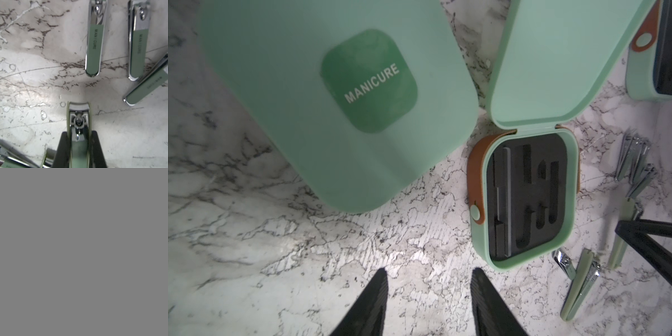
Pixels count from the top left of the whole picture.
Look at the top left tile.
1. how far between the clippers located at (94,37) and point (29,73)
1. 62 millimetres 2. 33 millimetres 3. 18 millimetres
1. 62 millimetres
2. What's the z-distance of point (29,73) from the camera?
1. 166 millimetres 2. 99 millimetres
2. 99 millimetres
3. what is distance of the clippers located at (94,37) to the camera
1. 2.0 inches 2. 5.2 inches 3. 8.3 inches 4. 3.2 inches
4. 3.2 inches
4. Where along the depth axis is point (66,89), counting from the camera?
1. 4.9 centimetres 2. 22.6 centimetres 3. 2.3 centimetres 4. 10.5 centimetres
4. 10.5 centimetres
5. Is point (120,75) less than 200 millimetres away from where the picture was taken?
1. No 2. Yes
2. Yes
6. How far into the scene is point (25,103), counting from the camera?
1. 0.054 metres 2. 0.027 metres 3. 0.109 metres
3. 0.109 metres
